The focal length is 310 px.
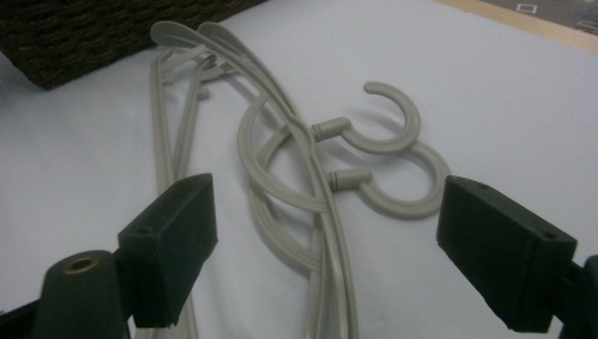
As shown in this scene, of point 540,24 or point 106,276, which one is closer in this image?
point 106,276

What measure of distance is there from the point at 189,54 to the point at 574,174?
0.334m

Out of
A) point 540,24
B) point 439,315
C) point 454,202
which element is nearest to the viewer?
point 454,202

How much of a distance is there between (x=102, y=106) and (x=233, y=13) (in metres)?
0.195

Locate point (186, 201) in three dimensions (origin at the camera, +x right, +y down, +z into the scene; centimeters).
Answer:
(-2.9, 0.8, 7.9)

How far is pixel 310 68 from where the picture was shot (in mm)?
297

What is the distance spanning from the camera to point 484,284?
0.079 metres

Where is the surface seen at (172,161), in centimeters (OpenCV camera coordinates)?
(-9.3, -0.7, 22.7)

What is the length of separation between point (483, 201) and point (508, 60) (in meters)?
0.293

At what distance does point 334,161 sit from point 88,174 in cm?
18.1

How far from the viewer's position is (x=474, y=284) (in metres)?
0.082

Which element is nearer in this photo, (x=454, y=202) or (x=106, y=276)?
(x=106, y=276)

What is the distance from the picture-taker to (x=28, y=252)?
18.5 centimetres

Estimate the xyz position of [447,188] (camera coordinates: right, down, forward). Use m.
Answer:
(0.046, 0.005, 0.093)

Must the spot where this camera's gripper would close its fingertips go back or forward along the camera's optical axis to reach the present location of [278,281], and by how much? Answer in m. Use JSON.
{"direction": "forward", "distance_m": 0.057}

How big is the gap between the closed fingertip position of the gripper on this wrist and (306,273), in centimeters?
7.7

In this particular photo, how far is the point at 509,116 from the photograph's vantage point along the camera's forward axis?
9.72 inches

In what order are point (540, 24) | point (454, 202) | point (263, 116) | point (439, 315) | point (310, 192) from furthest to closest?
point (540, 24) → point (263, 116) → point (310, 192) → point (439, 315) → point (454, 202)

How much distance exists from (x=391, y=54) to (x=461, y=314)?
24.6 centimetres

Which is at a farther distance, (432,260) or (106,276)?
(432,260)

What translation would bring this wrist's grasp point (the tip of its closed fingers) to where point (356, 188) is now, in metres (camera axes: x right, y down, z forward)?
(0.030, 0.004, 0.094)

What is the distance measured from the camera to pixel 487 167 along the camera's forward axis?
21.5cm

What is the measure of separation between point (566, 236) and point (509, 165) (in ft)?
0.582

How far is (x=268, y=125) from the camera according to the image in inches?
9.82

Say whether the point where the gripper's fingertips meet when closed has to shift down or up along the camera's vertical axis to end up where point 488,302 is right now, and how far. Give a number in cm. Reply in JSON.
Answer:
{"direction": "down", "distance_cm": 2.5}

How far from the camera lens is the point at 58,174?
0.733 ft

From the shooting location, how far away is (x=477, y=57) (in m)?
0.302
